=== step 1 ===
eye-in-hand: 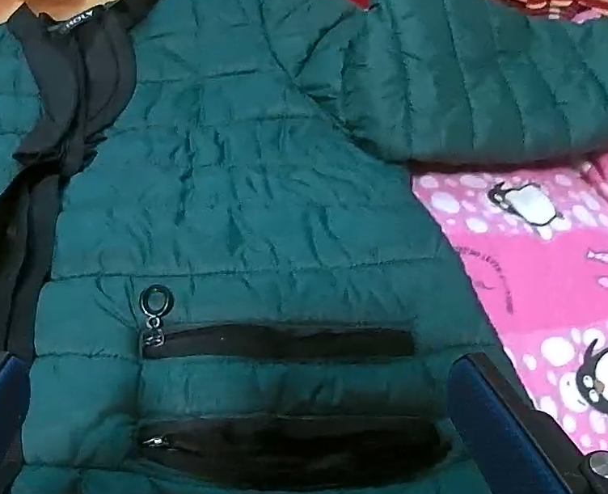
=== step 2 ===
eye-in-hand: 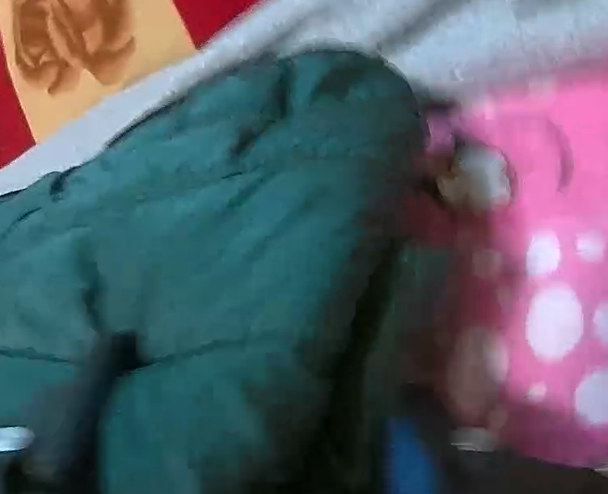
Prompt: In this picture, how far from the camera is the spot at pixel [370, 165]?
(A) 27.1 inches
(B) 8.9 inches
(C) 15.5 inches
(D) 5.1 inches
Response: D

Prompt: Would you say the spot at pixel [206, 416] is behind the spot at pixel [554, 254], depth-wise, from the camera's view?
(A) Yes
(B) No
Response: B

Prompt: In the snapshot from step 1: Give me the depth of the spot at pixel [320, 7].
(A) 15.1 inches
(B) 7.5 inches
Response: A

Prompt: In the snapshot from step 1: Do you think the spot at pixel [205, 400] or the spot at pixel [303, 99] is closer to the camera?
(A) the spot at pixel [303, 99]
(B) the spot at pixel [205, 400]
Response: B

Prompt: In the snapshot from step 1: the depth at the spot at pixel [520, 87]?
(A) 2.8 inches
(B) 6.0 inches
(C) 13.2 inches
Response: C

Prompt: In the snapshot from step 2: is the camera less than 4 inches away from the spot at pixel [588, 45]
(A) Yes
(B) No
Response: B

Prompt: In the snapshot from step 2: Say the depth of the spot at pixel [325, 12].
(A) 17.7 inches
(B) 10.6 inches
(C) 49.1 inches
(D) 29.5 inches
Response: B

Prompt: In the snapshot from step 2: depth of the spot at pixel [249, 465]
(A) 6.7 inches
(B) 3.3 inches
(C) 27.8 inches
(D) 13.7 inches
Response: B

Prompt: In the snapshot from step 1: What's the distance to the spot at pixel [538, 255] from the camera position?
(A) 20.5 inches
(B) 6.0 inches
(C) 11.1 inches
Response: C

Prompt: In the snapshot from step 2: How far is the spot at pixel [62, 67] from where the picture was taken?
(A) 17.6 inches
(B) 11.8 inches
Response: A

